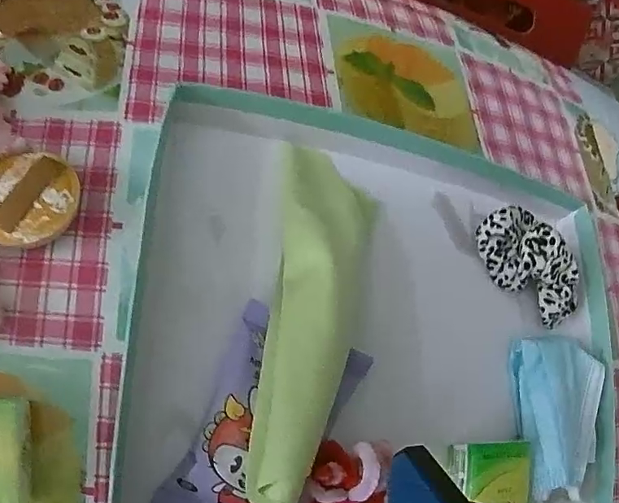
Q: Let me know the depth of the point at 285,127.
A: 26.5 cm
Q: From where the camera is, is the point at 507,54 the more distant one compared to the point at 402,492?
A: yes
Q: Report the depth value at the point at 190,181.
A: 24.4 cm
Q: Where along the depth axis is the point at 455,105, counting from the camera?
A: 34.9 cm
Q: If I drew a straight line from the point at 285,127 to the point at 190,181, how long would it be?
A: 6.1 cm
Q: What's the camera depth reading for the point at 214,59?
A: 28.4 cm
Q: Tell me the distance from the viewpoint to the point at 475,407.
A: 26.0 cm
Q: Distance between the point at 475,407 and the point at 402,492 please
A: 17.3 cm
